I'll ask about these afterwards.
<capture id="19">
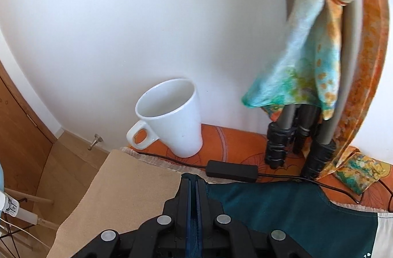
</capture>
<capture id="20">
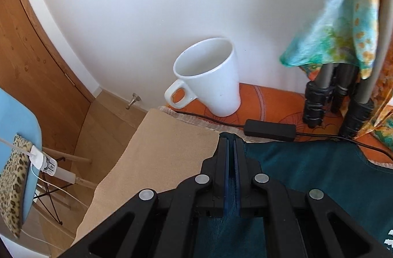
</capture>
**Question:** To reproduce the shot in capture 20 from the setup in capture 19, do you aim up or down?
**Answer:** down

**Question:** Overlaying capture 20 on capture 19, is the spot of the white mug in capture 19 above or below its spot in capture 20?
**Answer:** below

